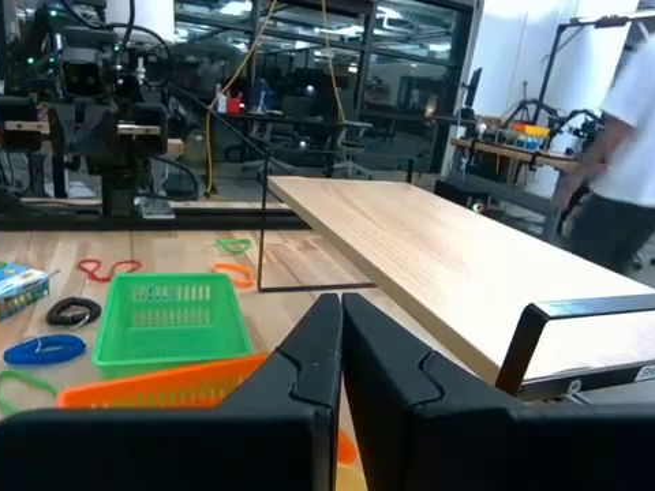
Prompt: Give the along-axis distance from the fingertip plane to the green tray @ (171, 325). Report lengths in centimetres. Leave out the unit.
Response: 30.0

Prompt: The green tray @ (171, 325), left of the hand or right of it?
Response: left

